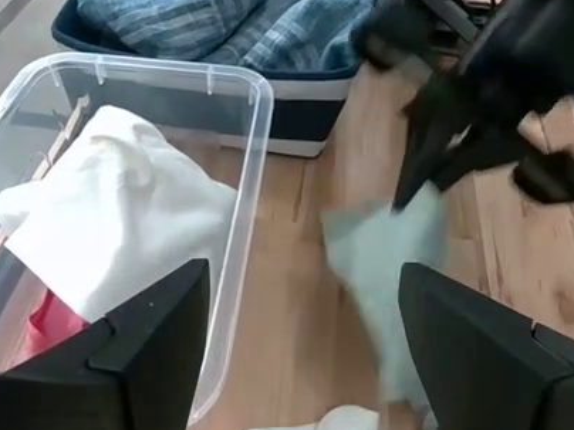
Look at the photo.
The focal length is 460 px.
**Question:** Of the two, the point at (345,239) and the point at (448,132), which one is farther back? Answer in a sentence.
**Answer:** For the point at (345,239) versus the point at (448,132), the deeper object is the point at (345,239).

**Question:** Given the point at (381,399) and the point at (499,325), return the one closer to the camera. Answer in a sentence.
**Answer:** In this photo, of the point at (381,399) and the point at (499,325), the one closer to the camera is the point at (499,325).

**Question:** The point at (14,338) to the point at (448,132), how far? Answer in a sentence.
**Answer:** As the crow flies, the point at (14,338) to the point at (448,132) is 35.7 cm.

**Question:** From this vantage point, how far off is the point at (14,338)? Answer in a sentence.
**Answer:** Measured from the camera, the point at (14,338) is 35.6 cm away.

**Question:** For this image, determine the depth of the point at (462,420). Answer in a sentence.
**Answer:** The estimated depth of the point at (462,420) from the camera is 8.1 cm.

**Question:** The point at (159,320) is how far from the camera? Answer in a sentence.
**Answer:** Relative to the camera, the point at (159,320) sits at a depth of 7.4 cm.

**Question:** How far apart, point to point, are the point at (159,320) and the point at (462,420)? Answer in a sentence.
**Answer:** A straight line from the point at (159,320) to the point at (462,420) would be 5.5 cm long.

